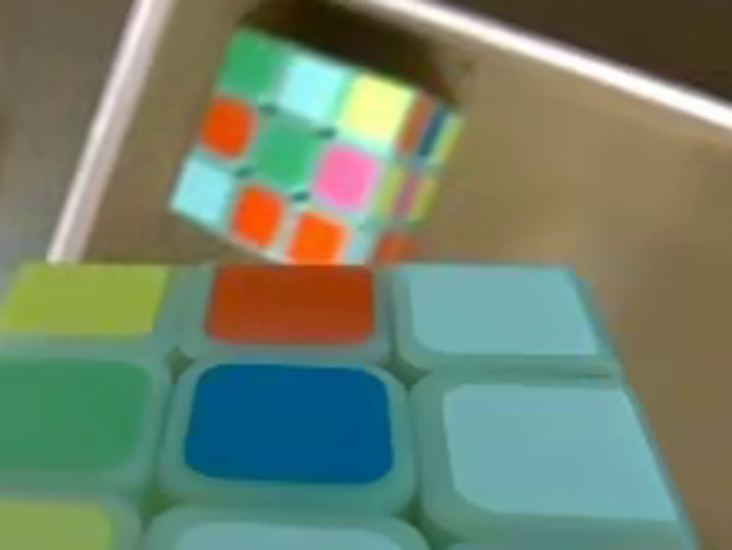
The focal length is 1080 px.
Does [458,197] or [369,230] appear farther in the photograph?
[458,197]

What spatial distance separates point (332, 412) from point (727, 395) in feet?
0.832

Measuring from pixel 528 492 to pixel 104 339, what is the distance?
3.9 cm

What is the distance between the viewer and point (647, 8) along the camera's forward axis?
31.8cm

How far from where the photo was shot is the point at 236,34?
295 mm

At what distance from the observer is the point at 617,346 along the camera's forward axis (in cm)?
32.4

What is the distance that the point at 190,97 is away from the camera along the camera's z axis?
29.0 centimetres

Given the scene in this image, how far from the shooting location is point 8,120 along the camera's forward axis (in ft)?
1.285

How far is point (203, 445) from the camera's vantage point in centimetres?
8.1

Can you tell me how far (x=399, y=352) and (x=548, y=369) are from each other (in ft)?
0.041

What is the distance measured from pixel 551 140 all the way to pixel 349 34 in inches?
2.69

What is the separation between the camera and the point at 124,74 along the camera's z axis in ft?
0.855

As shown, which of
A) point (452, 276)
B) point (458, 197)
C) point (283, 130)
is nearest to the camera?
point (452, 276)

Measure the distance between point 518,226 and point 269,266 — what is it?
0.768 ft

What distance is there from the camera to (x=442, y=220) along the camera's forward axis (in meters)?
0.339

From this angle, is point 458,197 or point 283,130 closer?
point 283,130

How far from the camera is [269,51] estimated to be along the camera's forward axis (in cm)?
29.2

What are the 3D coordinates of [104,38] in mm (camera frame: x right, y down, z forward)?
(-95, -85, 377)

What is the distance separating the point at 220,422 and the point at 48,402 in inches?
0.56

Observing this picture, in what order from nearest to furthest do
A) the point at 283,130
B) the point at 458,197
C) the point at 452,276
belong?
the point at 452,276 → the point at 283,130 → the point at 458,197

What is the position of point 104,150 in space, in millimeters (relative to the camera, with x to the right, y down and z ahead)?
(-67, -32, 267)

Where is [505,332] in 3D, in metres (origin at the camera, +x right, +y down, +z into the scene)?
(0.012, 0.005, 0.096)
